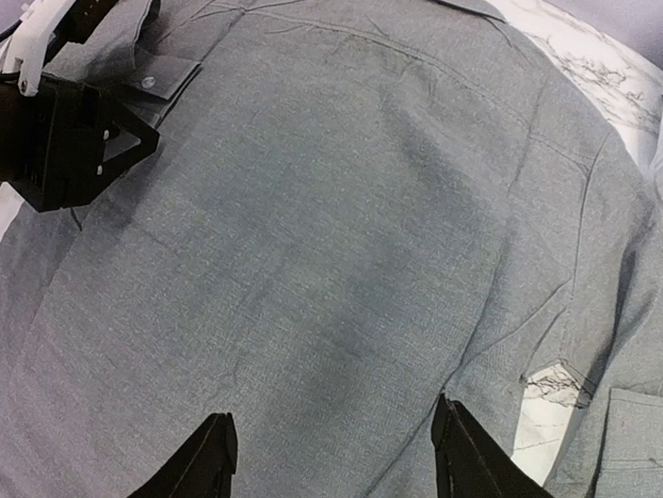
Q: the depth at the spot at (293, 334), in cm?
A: 20.3 centimeters.
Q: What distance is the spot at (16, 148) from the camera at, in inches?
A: 5.3 inches.
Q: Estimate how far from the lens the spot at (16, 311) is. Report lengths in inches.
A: 8.5 inches.
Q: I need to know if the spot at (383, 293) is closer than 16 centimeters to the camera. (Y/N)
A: N.
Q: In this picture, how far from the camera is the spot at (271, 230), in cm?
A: 22.1 centimeters.
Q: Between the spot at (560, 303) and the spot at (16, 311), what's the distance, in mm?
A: 396 millimeters.
